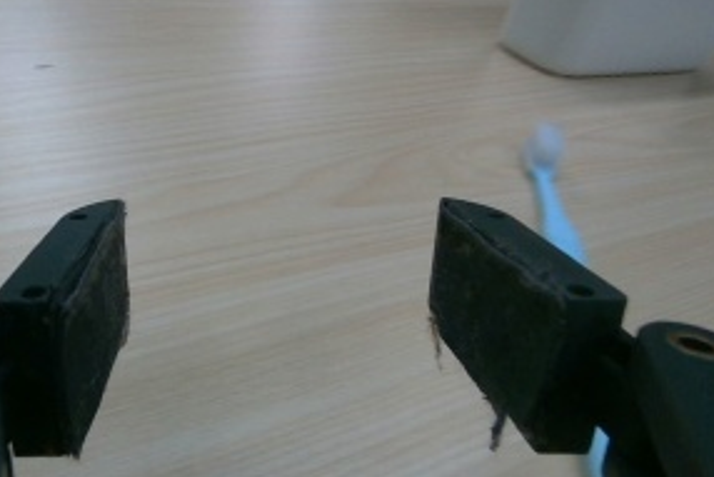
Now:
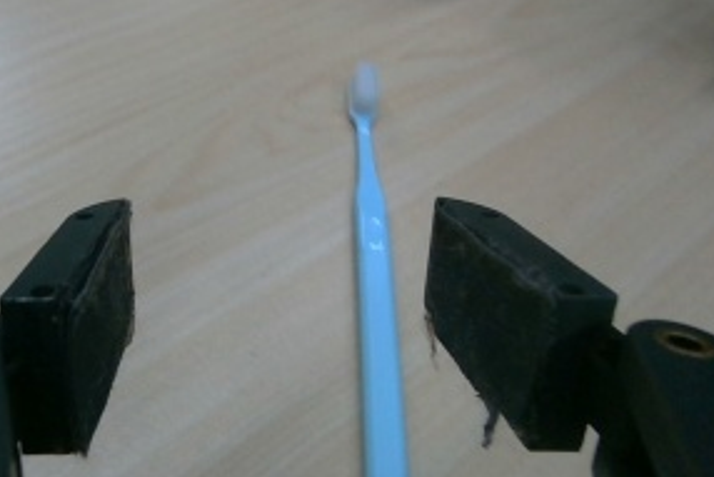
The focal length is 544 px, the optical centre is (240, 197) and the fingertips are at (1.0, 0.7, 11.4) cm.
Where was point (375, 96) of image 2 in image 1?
[556, 155]
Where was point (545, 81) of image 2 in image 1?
out of view
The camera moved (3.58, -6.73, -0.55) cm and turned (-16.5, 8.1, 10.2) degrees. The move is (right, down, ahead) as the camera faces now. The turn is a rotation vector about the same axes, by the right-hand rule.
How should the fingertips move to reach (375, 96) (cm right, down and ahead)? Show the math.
Same point in image 1: (556, 155)
Lens distortion: small
With the camera's turn undone = (556, 155) rotated by (16.5, -8.1, -10.2) degrees = (454, -52)
Shift in y = -52 − 96 = -148 px
Pixels from centre = -52 − 197 = -249 px
Depth = (focal length × move down − pixels from centre × move ahead) ÷ shift = (544 × (-6.73) − (-249) × (-0.55)) ÷ (-148) = (-3661.12 − 136.95) ÷ (-148) = -3798.07 ÷ (-148) = 25.7 cm
Right of the camera = (x − centre x) × depth ÷ focal length = (375 − 240) × 25.7 ÷ 544 = 6.4 cm
Down from the camera = (y − centre y) × depth ÷ focal length = (96 − 197) × 25.7 ÷ 544 = -4.8 cm
From the fingertips = (right, down, depth) − fingertips = (6.4, -4.8, 25.7) − (1.0, 0.7, 11.4) = (5.4, -5.5, 14.3) cm
Between the fingers? no
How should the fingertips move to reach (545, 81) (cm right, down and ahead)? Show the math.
Same point in image 1: out of view, so can't triangulate
Depth ≈ 28.5 cm
Right of the camera ≈ 16.1 cm
Down from the camera ≈ -6.2 cm
From the fingertips = (right, down, depth) − fingertips = (16.1, -6.2, 28.5) − (1.0, 0.7, 11.4) = (15.1, -6.9, 17.1) cm
Between the fingers? no
